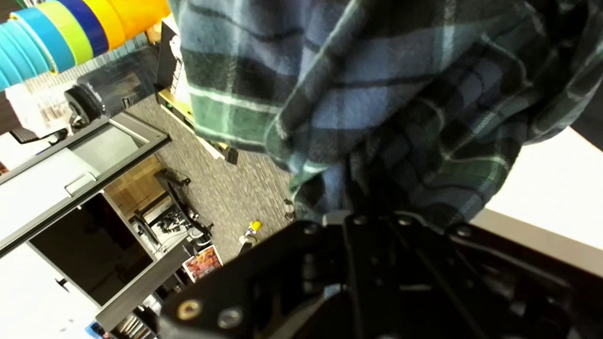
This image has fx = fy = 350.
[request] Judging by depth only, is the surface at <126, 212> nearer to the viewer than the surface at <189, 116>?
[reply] no
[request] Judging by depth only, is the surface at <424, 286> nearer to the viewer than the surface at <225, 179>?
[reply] yes
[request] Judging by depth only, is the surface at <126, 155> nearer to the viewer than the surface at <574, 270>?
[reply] no
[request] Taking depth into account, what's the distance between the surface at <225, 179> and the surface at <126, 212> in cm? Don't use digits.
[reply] one hundred thirty-eight centimetres
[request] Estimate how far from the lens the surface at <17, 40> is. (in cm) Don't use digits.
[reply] forty-four centimetres
